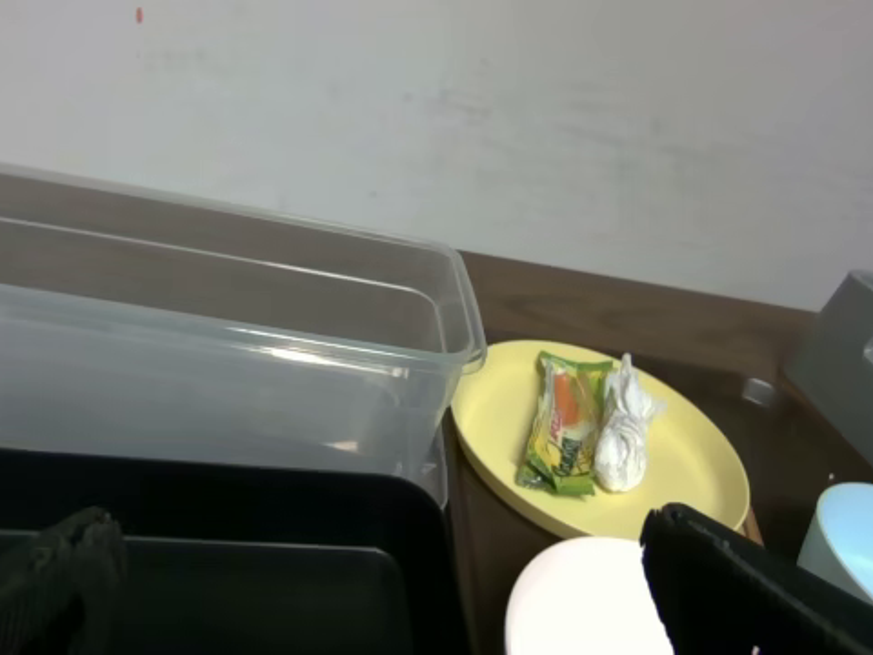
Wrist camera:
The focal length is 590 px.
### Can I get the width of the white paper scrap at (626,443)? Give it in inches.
1.1 in

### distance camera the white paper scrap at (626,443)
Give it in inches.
13.8 in

